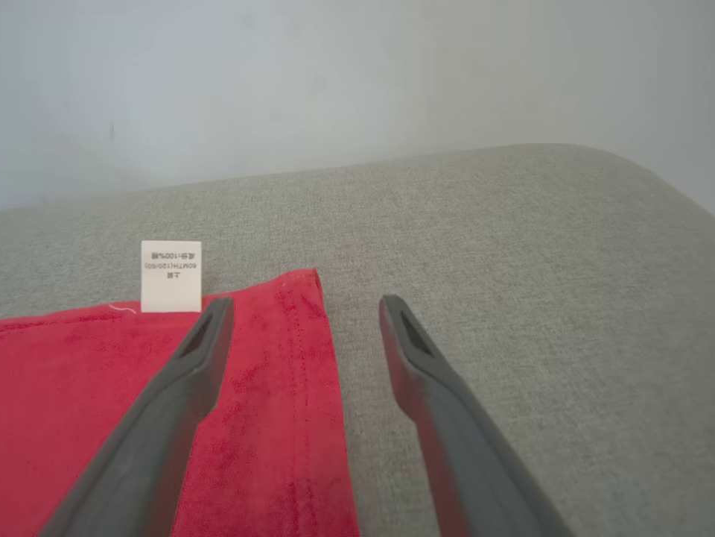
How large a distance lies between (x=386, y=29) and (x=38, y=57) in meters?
0.33

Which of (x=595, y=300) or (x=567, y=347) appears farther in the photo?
(x=595, y=300)

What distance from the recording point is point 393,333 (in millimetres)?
94

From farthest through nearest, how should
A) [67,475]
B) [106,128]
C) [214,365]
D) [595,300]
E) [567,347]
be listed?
[106,128]
[595,300]
[567,347]
[67,475]
[214,365]

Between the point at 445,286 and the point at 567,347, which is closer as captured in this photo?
the point at 567,347

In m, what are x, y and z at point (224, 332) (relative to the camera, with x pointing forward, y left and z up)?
(0.094, 0.036, -0.017)

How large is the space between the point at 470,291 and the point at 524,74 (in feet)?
1.09

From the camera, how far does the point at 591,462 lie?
4.80 inches

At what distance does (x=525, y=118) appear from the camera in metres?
0.44

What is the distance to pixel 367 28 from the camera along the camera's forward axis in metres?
0.35

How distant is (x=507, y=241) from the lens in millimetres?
211

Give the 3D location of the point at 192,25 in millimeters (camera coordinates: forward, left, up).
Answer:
(325, 149, 219)

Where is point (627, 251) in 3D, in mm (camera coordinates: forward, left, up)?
(209, -144, 9)

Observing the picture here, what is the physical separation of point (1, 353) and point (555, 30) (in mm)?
507

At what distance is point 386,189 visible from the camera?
260 mm

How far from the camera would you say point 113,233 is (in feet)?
0.72

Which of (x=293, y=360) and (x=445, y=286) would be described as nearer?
(x=293, y=360)

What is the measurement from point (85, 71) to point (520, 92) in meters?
0.44

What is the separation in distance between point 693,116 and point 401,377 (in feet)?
1.93

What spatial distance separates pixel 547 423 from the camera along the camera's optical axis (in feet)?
0.43

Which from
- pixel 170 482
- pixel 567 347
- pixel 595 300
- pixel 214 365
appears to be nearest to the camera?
pixel 170 482

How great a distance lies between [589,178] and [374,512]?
0.27m

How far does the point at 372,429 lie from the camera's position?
126 mm
